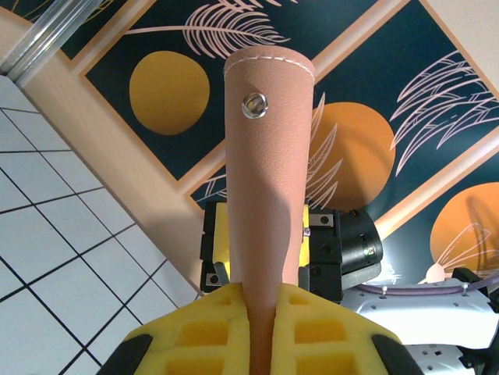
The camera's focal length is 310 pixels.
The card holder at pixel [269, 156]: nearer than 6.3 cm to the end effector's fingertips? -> yes
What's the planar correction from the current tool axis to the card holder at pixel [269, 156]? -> right by 0.4 cm and up by 4.4 cm
